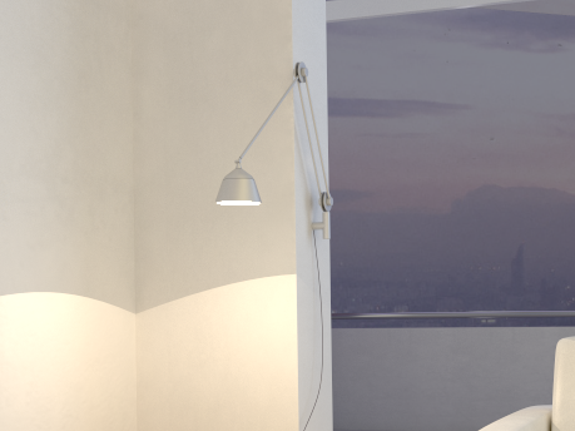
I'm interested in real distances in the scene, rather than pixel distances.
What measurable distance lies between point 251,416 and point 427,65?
25.2 feet

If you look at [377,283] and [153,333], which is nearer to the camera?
[153,333]

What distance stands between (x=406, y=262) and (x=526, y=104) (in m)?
2.18

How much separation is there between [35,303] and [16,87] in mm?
748

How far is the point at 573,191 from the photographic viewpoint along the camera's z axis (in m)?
11.8

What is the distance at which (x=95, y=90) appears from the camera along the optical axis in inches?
171

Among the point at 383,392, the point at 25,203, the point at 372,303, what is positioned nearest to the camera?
the point at 25,203

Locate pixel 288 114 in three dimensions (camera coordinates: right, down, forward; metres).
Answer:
(0.01, -0.38, 4.30)

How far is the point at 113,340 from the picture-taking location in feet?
14.3

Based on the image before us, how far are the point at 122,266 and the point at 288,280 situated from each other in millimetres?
687

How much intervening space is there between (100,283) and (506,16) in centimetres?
836

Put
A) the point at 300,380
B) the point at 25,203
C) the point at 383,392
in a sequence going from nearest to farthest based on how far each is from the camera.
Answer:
the point at 25,203, the point at 300,380, the point at 383,392

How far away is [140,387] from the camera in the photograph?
14.7ft

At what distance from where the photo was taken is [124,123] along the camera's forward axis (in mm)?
4526

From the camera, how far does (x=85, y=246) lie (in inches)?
167

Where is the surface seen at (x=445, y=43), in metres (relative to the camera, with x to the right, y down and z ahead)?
(1.63, -1.78, 11.52)

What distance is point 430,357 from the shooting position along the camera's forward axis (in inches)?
308

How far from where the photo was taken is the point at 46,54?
4080 millimetres

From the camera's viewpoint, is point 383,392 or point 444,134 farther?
point 444,134

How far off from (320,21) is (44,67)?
115 centimetres

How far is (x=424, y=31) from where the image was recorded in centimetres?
1146

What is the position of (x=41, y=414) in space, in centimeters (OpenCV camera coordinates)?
(-86, 70, 393)

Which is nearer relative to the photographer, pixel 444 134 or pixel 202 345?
pixel 202 345
